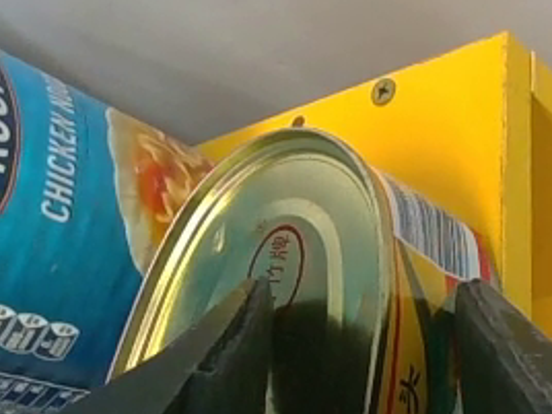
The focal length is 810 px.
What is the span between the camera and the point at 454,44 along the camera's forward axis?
468 millimetres

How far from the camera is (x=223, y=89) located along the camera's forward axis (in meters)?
0.513

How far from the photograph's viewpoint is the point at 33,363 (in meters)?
0.174

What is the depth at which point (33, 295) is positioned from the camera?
0.165 metres

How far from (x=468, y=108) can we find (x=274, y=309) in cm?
7.4

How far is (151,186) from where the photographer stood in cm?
18.2

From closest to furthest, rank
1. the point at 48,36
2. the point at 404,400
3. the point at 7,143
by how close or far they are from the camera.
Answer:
the point at 404,400
the point at 7,143
the point at 48,36

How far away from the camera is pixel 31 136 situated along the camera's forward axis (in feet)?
0.536

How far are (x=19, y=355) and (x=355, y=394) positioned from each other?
77mm

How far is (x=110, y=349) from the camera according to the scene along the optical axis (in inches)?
7.06

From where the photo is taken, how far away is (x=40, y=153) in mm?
164

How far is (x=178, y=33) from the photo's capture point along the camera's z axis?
1.544ft

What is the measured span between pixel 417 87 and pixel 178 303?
3.18 inches

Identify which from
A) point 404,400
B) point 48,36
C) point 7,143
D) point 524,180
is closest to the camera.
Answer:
point 404,400

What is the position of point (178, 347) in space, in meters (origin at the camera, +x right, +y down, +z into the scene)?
(-0.013, 0.019, 0.113)

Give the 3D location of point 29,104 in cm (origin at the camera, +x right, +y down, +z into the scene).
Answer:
(-4.8, -2.1, 16.6)

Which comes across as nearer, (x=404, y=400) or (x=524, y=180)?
(x=404, y=400)

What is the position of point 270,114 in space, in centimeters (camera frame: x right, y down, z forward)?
(-0.3, -6.1, 53.3)

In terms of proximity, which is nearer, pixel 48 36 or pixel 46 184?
pixel 46 184

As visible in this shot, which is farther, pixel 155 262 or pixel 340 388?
pixel 155 262

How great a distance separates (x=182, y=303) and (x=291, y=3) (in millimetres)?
307

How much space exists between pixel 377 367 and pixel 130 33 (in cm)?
37.9

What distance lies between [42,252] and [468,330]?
86 mm
